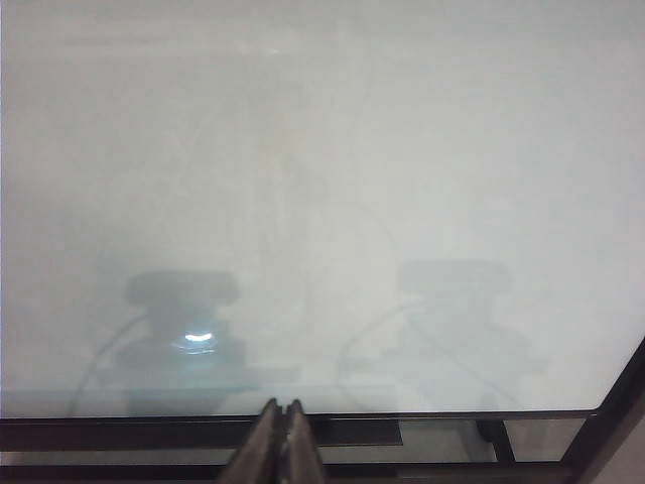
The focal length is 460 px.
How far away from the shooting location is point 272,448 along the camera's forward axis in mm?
83

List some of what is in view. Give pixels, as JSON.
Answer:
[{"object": "slanted strut", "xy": [615, 403]}]
